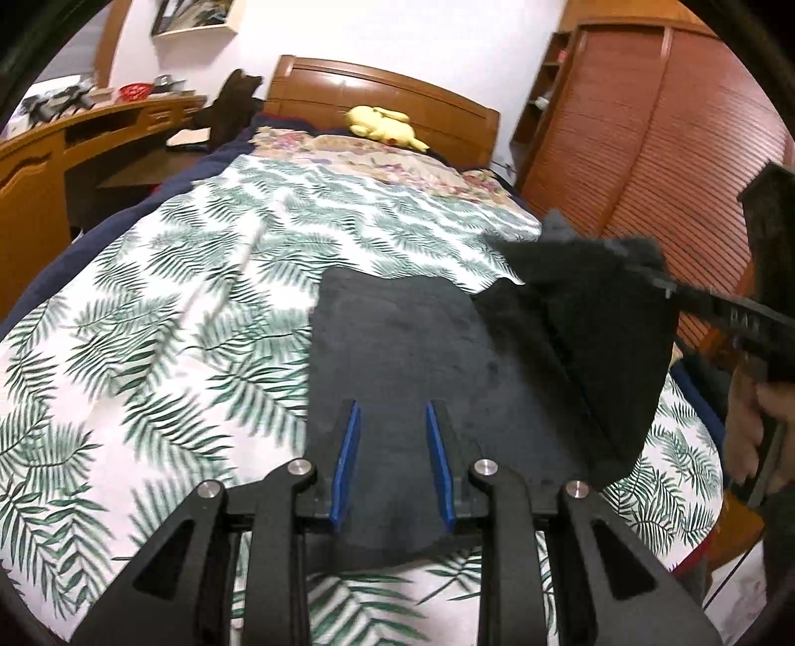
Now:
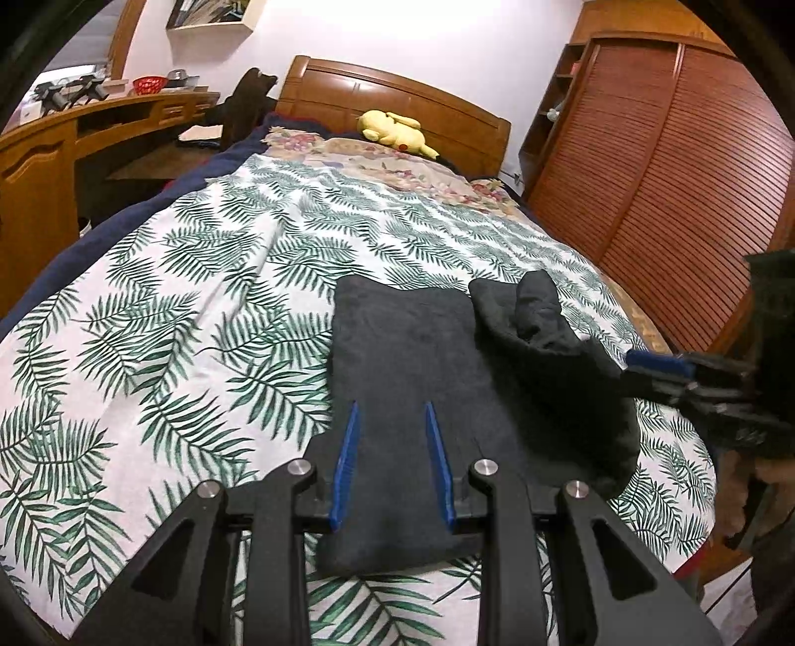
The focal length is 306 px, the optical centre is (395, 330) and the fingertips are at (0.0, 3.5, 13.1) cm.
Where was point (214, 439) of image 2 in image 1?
[194, 437]
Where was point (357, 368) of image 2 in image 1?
[337, 361]
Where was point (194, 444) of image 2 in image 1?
[175, 442]
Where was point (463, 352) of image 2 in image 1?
[448, 341]
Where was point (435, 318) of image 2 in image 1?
[418, 307]
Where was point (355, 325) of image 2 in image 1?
[333, 317]
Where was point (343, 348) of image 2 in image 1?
[323, 340]
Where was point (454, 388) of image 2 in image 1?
[439, 380]
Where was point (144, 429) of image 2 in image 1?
[127, 429]
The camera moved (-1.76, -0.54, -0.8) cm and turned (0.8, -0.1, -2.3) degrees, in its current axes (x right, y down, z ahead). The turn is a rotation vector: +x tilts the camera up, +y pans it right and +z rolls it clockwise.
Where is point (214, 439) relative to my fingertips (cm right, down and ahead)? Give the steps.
Same point in image 1: (194, 437)
Lens distortion: too large to triangulate
Depth by eye: about 18.9 cm
Right of the camera: about -13.5 cm
Down from the camera: about 8.2 cm
Offset = (right, down, depth) - fingertips = (-13.5, 8.2, 18.9) - (0.0, 3.5, 13.1) = (-13.5, 4.7, 5.8) cm
Between the fingers? no
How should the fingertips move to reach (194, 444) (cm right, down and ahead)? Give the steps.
Same point in image 1: (175, 442)
Lens distortion: too large to triangulate
Depth by eye: about 18.0 cm
Right of the camera: about -14.9 cm
Down from the camera: about 8.5 cm
Offset = (right, down, depth) - fingertips = (-14.9, 8.5, 18.0) - (0.0, 3.5, 13.1) = (-14.9, 5.0, 4.9) cm
Between the fingers? no
